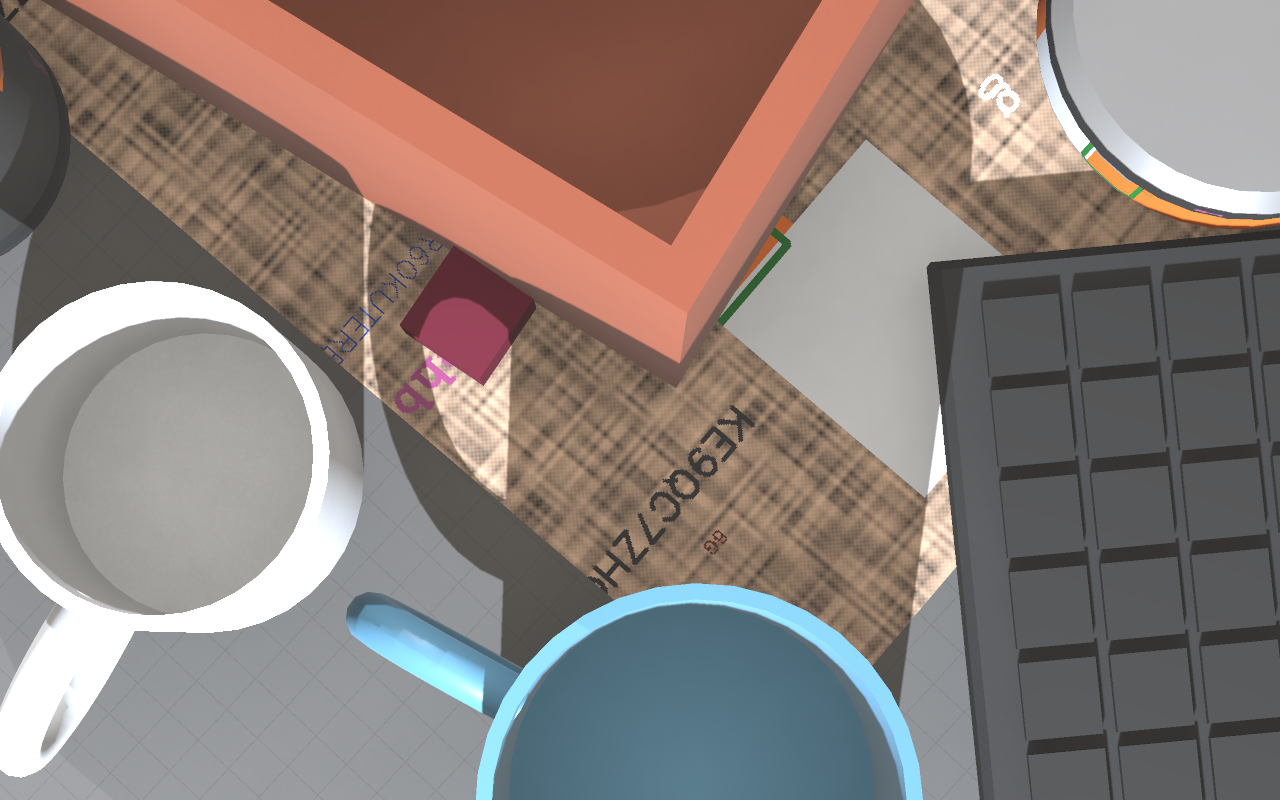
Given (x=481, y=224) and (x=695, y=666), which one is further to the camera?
(x=695, y=666)

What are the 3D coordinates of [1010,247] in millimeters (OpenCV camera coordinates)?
(79, -33, 743)

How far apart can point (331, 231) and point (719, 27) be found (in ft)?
0.308

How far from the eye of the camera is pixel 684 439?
29.15 inches

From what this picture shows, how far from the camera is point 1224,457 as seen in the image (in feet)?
2.382

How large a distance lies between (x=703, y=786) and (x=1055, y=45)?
6.74 inches

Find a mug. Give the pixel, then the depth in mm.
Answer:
(667, 701), 732 mm

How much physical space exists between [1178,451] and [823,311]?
0.265 feet

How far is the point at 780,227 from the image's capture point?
744mm

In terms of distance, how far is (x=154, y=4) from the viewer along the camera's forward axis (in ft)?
1.978

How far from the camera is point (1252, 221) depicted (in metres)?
0.725

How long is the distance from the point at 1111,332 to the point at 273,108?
0.604 feet

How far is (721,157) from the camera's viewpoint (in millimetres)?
742

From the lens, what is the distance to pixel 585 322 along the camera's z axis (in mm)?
715

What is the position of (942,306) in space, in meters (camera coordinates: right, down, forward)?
(0.064, -0.020, 0.729)

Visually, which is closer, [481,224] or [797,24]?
[481,224]

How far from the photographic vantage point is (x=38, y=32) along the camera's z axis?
2.449ft
